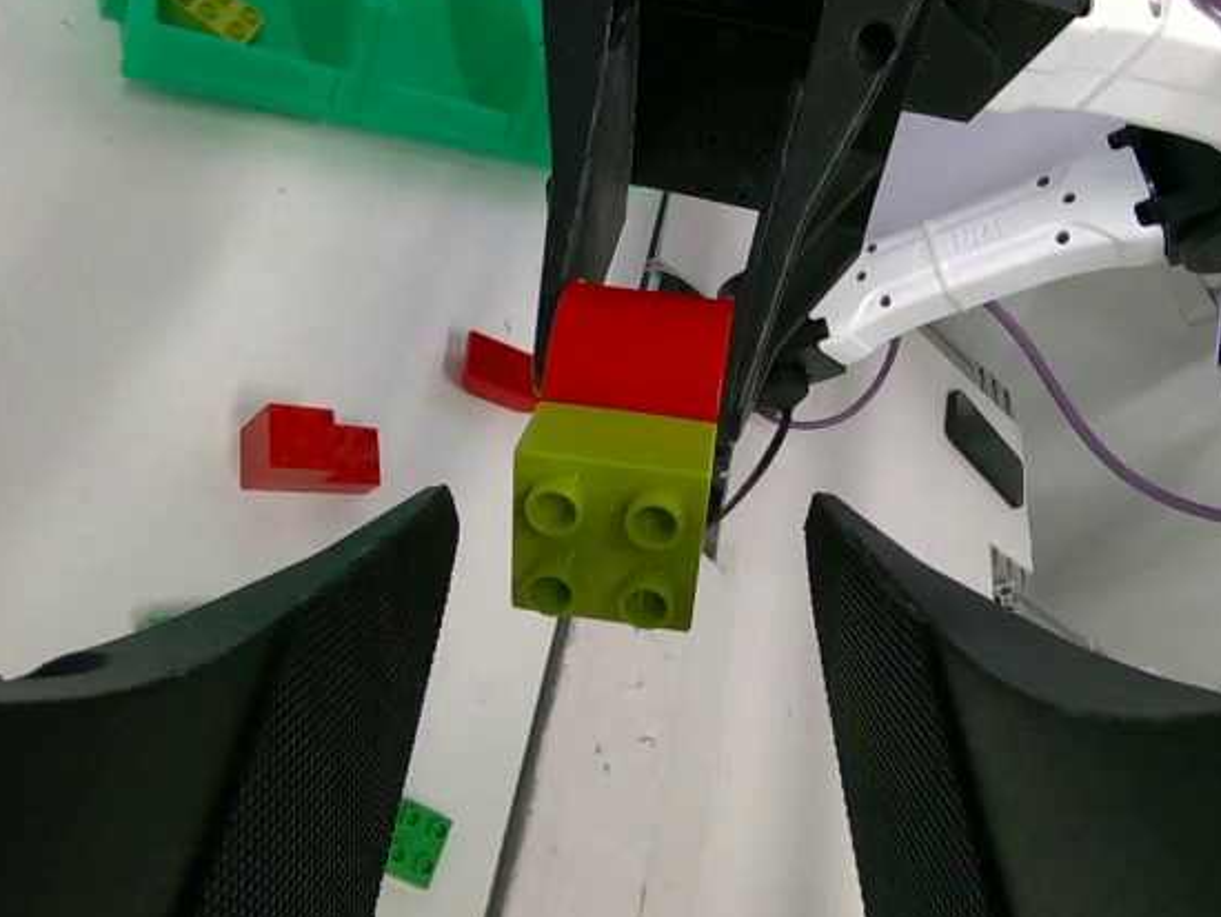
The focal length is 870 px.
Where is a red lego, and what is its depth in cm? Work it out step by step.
Pixel: (631, 351)
Edges: (551, 340), (725, 361)
Size in pixels = √((725 - 551)² + (361 - 340)²) = 175 px
True size ≈ 3.1 cm
Distance from the camera = focal length · true size / size in pixels = 870 · 3.1 / 175 = 15.4 cm
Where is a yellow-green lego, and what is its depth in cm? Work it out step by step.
Pixel: (611, 485)
Edges: (595, 617), (620, 412)
Size in pixels = √((620 - 595)² + (617 - 412)²) = 207 px
True size ≈ 3.3 cm
Distance from the camera = focal length · true size / size in pixels = 870 · 3.3 / 207 = 13.9 cm
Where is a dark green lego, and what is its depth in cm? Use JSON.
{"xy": [420, 835], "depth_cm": 40.9}
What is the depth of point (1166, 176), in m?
0.440
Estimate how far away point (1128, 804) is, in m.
0.051
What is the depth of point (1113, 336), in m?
1.107
